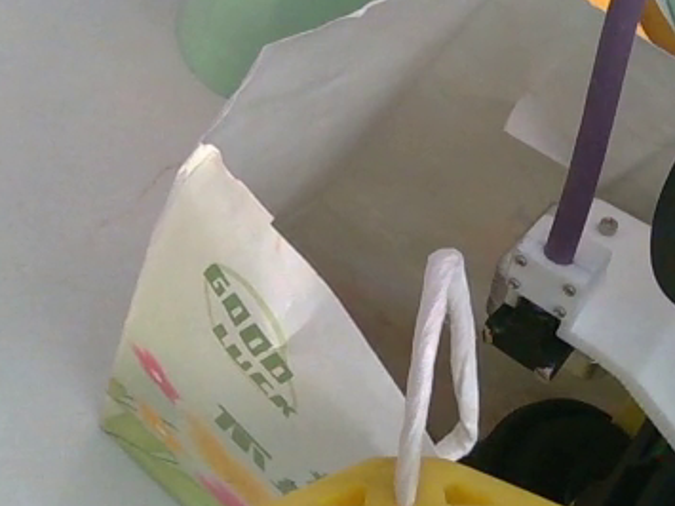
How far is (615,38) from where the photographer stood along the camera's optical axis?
0.151 metres

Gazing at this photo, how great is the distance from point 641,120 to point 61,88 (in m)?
0.327

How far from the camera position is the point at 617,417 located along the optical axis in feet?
0.959

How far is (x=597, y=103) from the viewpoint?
0.159 meters

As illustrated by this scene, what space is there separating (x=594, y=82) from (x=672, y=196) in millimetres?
34

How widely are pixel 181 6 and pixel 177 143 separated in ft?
0.342

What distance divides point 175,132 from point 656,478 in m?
0.336

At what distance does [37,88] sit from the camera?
423mm

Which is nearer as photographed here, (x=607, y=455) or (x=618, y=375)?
(x=618, y=375)

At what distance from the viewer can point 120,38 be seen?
457 mm

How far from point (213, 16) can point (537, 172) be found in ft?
0.791

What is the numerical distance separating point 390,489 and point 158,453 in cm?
25.6

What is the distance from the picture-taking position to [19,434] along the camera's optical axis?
34.9 centimetres

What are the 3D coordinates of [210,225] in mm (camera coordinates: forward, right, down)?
(151, -25, -6)

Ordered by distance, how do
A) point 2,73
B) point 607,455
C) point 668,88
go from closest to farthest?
point 668,88
point 607,455
point 2,73

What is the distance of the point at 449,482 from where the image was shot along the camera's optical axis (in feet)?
0.277

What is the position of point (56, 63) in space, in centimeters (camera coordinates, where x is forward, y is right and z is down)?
(43.4, -16.0, -10.8)

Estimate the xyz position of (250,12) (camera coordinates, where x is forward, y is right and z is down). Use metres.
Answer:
(0.403, -0.047, -0.130)

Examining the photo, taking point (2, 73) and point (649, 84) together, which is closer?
point (649, 84)

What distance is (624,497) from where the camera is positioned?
0.197m

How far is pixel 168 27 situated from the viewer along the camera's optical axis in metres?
0.474

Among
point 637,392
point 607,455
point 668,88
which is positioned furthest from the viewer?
point 607,455
